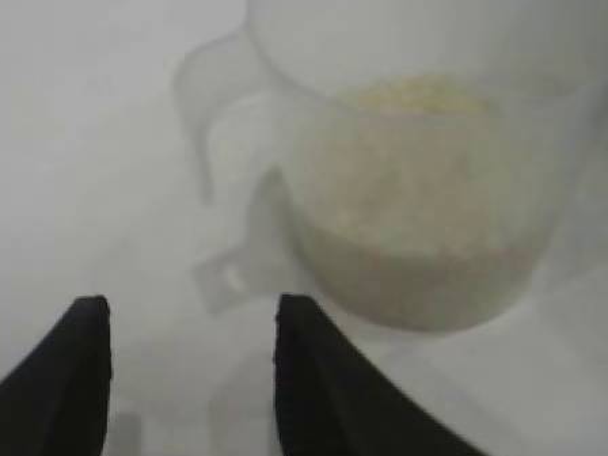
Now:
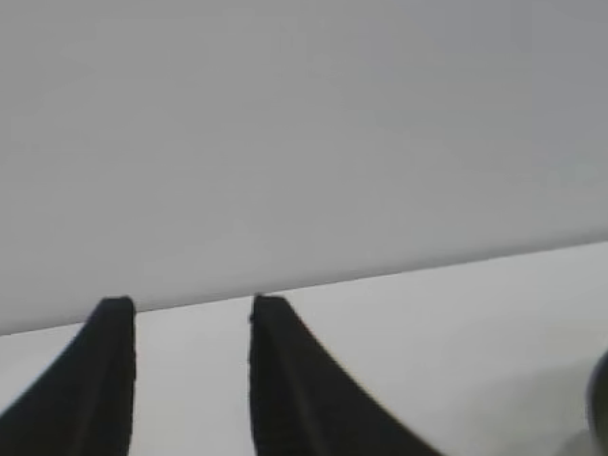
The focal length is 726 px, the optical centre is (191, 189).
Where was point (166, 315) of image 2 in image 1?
out of view
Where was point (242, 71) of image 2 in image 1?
out of view
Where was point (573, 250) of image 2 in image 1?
out of view
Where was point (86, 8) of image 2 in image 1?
out of view
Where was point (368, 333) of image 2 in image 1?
out of view
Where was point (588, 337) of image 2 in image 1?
out of view
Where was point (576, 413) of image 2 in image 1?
out of view
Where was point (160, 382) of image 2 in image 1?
out of view
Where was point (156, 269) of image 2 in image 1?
out of view
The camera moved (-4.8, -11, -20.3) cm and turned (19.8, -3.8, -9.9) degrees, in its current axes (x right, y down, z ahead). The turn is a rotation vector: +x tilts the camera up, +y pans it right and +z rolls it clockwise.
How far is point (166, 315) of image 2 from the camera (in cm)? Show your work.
Same point in image 1: out of view, so can't triangulate
Estimated depth ≈ 60.4 cm
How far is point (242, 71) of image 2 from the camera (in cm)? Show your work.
Same point in image 1: out of view, so can't triangulate
Estimated depth ≈ 55.2 cm
